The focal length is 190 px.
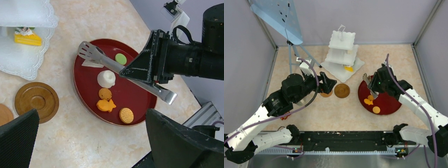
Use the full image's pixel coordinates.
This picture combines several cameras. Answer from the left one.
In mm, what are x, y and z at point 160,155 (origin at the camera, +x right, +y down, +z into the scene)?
(30, 45, 118)

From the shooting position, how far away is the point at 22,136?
4.23 inches

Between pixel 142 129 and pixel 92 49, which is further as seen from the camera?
pixel 142 129

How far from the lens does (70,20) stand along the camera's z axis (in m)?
0.629

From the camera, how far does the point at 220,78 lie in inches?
12.76

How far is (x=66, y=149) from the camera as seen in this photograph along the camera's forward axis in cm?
44.6

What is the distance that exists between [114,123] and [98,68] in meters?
0.183

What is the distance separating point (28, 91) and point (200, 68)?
382 mm

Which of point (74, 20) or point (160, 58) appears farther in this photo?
point (74, 20)

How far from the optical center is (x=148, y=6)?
2.810 feet

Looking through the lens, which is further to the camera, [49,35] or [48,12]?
[49,35]

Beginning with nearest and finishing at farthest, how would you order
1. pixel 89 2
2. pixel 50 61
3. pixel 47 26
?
pixel 47 26
pixel 50 61
pixel 89 2

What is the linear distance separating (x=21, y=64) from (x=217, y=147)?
0.492 meters

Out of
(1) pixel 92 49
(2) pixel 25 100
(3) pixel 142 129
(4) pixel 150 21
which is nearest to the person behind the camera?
(2) pixel 25 100

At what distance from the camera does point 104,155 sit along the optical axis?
48.8 centimetres

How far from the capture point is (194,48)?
0.335 metres

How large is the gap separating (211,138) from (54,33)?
1.857ft

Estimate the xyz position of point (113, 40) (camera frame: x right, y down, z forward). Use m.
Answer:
(0.001, -0.152, 0.648)

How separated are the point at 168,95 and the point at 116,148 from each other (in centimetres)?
23.2

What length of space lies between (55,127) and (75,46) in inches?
10.70

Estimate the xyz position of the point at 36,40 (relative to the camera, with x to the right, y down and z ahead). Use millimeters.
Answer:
(-210, -121, 499)

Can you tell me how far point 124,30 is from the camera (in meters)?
0.746

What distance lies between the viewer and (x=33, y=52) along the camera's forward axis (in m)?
0.501
